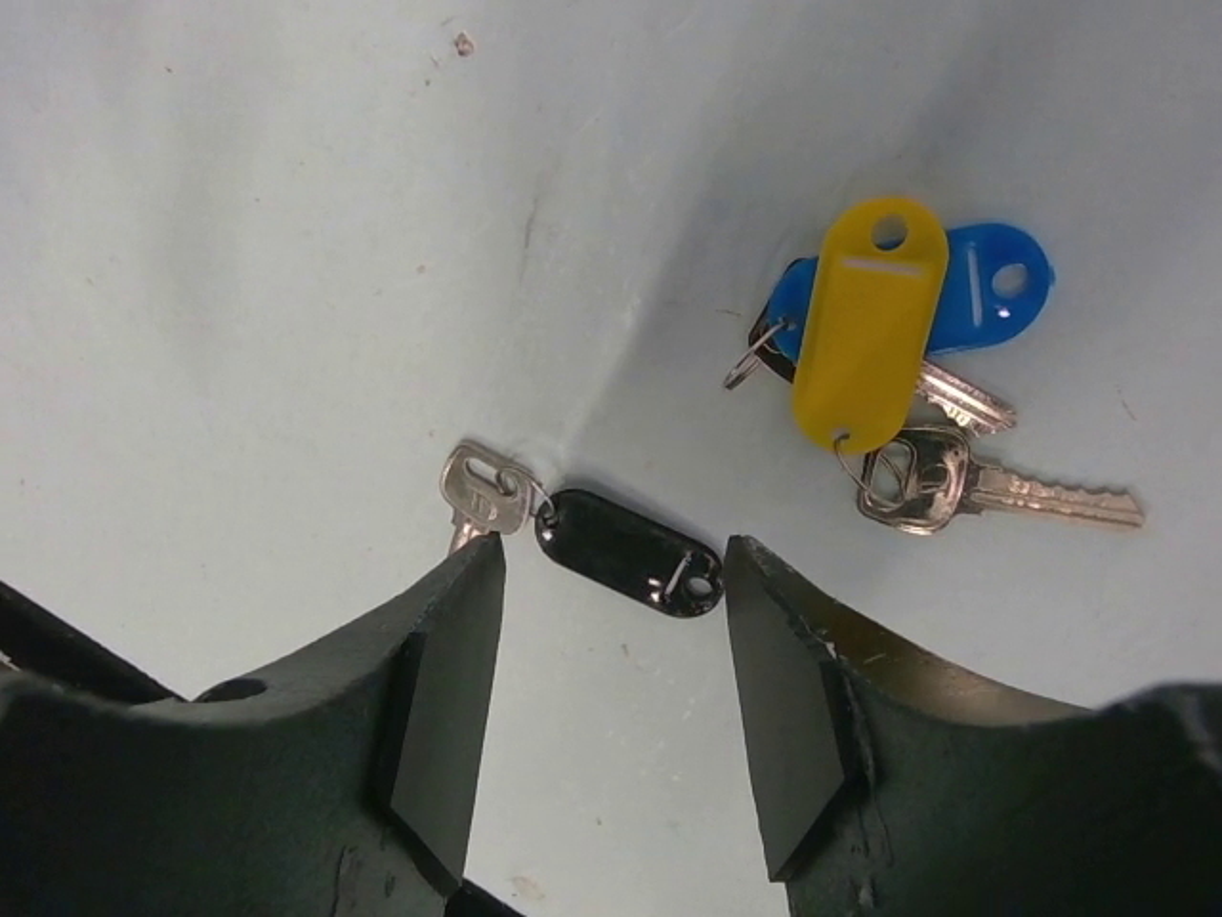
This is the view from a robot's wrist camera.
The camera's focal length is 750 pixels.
nearer item, the yellow-headed key at (884,256) vs the silver key at (489,501)	the yellow-headed key
object width the yellow-headed key at (884,256)	2.1 centimetres
line length the yellow-headed key at (884,256) to the silver key at (489,501)	10.9 centimetres
longest side of the yellow-headed key at (884,256)	4.7 centimetres
